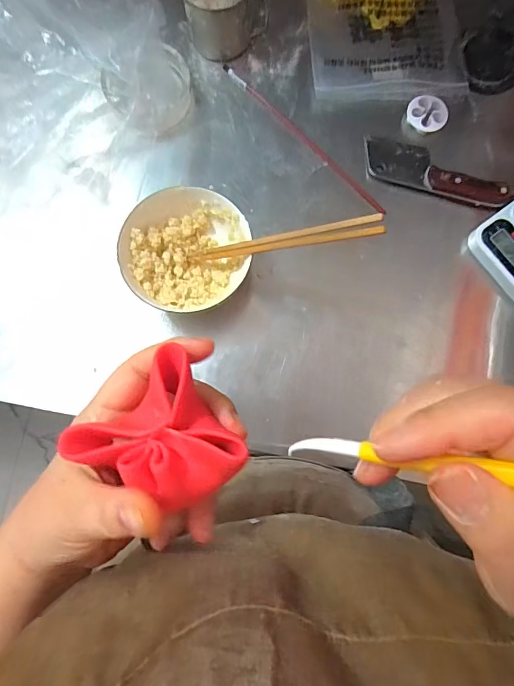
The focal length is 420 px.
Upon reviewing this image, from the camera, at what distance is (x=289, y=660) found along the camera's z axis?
12.8 cm

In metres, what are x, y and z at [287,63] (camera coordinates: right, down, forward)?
(0.039, -0.361, 0.547)

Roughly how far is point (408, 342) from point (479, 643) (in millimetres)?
373

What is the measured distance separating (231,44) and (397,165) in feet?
0.855

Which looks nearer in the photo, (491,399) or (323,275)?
(491,399)

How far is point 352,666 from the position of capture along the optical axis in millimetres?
144

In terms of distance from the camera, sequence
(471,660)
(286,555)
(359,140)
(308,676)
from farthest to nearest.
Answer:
(359,140), (286,555), (471,660), (308,676)

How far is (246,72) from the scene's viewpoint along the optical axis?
54.6 centimetres

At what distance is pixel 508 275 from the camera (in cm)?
48.3

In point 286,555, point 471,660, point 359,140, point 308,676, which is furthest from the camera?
point 359,140

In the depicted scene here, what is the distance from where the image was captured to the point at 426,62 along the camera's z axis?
0.539 m

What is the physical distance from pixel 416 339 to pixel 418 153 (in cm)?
22.9

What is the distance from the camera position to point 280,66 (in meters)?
0.548

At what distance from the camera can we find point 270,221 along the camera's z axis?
0.512 metres

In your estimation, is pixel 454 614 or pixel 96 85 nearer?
pixel 454 614

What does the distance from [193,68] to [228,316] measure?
33.6 cm

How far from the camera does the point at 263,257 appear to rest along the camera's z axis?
49.8cm

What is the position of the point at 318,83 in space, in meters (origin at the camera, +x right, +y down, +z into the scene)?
(0.077, -0.324, 0.529)

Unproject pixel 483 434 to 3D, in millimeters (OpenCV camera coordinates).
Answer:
(65, 26, 122)

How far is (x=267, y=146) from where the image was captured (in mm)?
528

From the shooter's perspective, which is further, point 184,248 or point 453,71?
point 453,71

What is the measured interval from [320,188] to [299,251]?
3.51 inches

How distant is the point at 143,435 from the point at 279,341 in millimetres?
318
